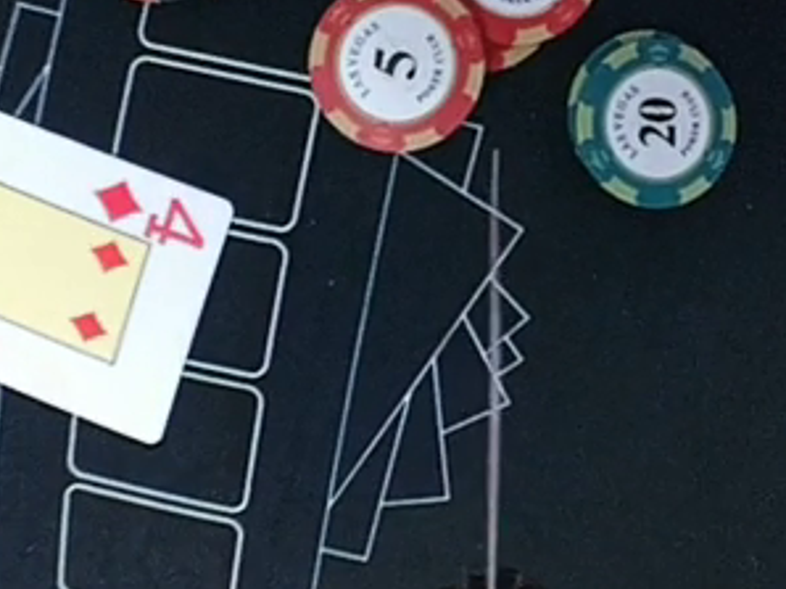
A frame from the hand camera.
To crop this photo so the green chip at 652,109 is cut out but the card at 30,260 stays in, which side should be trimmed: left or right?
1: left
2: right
2
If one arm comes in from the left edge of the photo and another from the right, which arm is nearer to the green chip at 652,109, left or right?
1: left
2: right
2
